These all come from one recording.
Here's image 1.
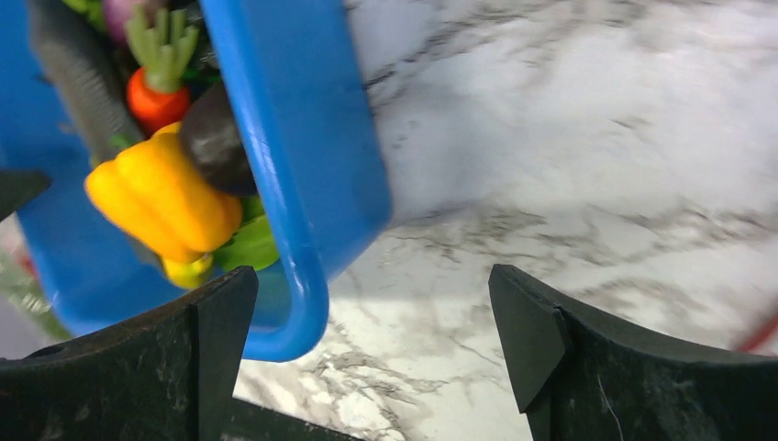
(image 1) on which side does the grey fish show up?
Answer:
Left
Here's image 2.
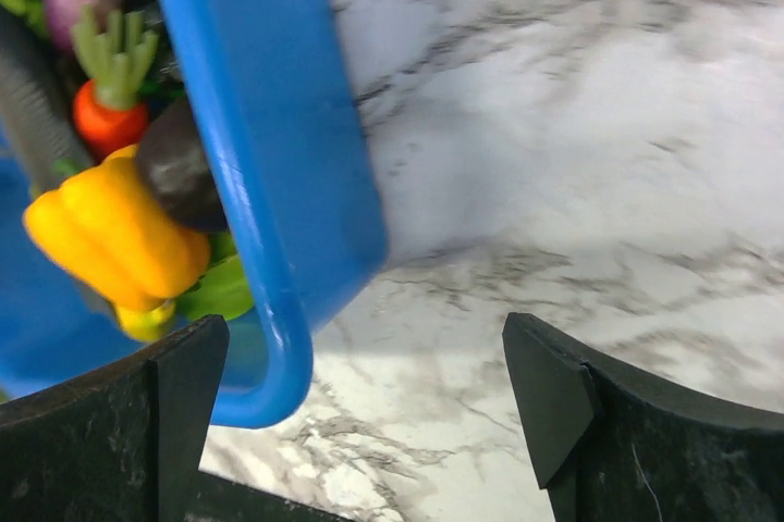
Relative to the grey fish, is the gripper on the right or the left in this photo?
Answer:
Right
